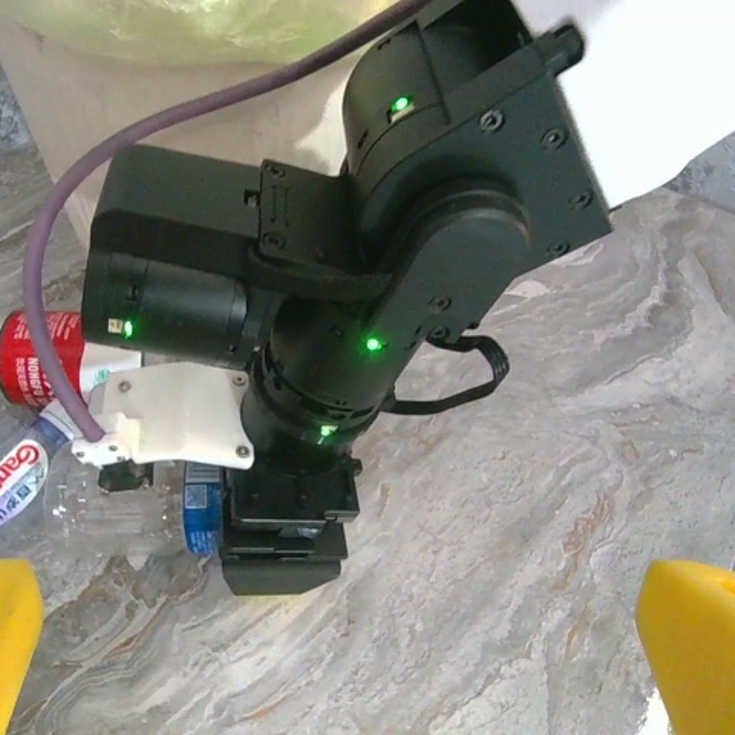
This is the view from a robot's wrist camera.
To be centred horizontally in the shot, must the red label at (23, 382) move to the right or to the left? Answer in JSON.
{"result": "right"}
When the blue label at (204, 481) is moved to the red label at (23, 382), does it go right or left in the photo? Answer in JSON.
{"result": "left"}
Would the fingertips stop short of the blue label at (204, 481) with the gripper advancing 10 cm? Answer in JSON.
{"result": true}
